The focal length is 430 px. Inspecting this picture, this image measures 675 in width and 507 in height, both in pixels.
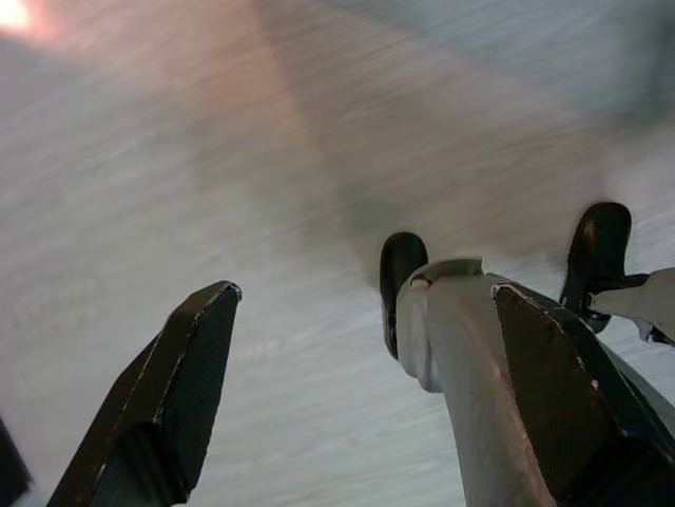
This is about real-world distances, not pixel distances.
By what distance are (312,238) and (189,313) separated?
526 mm

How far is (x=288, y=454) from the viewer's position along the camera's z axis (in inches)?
26.04

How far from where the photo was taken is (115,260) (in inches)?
24.40

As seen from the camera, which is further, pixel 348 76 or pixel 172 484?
pixel 348 76

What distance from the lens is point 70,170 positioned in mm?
597

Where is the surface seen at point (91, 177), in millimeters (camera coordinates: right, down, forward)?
(-349, -105, 598)

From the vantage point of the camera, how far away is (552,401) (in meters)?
0.081

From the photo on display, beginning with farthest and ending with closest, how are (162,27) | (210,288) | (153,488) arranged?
(162,27) > (210,288) > (153,488)

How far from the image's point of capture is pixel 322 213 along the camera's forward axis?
60.2 cm

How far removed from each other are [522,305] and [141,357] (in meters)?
0.080

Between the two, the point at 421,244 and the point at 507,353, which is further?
the point at 421,244

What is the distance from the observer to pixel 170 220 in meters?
0.607

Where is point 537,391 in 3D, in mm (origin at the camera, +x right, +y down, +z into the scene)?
(40, 28, 87)

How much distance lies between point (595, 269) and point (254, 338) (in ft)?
1.570

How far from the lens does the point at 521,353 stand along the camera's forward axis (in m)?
0.096

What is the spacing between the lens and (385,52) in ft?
1.859

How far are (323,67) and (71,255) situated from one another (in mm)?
447

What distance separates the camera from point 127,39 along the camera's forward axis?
57.5cm

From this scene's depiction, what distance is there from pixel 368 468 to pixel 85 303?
49.7 centimetres

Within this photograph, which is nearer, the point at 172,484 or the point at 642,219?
the point at 172,484

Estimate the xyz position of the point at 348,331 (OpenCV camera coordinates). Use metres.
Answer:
(0.011, 0.114, 0.626)

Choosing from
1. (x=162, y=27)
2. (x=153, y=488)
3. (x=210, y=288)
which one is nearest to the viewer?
(x=153, y=488)
